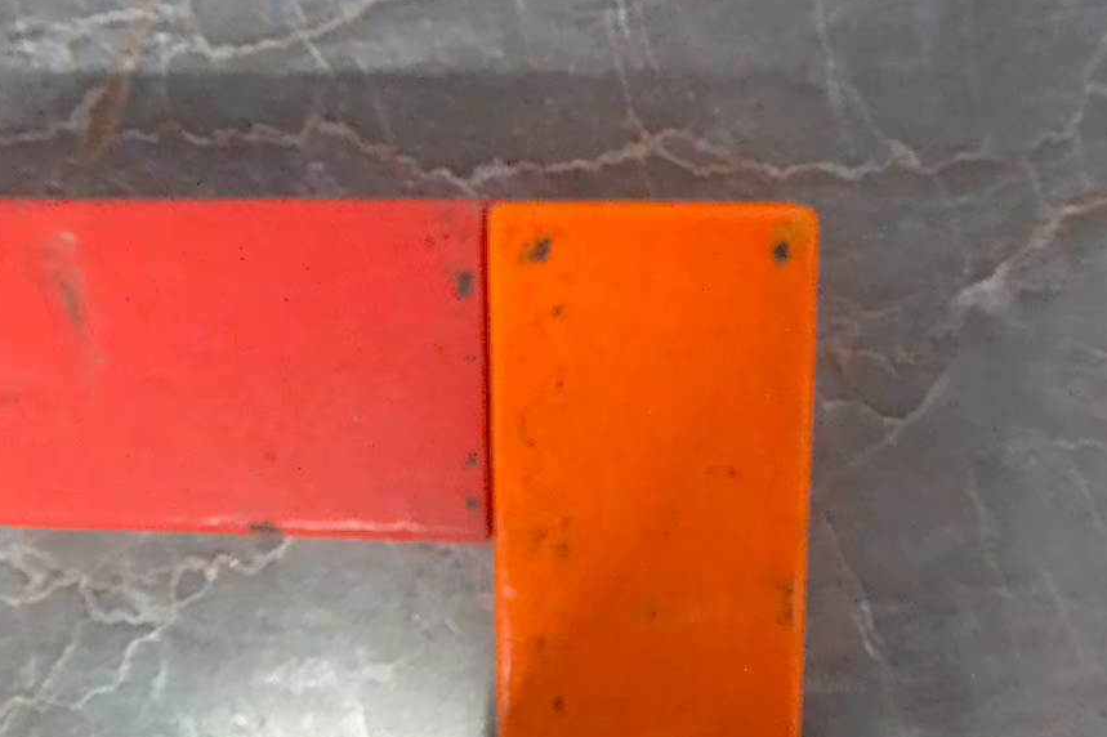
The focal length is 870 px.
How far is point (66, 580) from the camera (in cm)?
10.5
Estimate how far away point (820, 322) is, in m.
0.093
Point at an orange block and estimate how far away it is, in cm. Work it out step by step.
Location: (650, 303)
Edge pixels: (498, 665), (802, 665)
Apparent size = 802 - 498 = 304 px
True size ≈ 2.9 cm
Distance = focal length * true size / apparent size = 870 * 2.9 / 304 = 8.3 cm
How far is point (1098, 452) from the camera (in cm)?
9.4
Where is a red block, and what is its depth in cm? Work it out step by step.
Location: (143, 367)
Edge pixels: (170, 530), (171, 202)
Apparent size = sqrt((171 - 170)^2 + (530 - 202)^2) = 328 px
True size ≈ 2.9 cm
Distance = focal length * true size / apparent size = 870 * 2.9 / 328 = 7.7 cm
